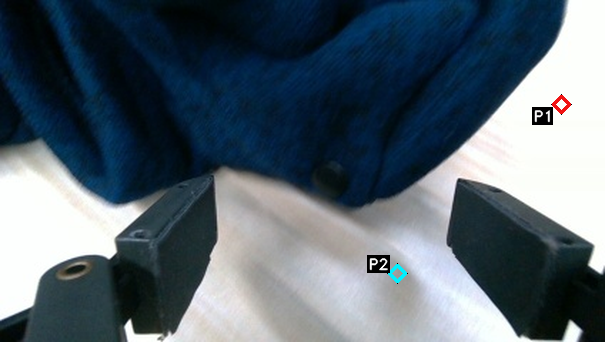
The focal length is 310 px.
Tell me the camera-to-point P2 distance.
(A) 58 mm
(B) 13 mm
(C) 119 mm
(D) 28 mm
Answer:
(C) 119 mm
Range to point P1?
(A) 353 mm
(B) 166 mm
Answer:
(B) 166 mm
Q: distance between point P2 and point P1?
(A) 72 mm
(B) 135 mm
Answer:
(B) 135 mm
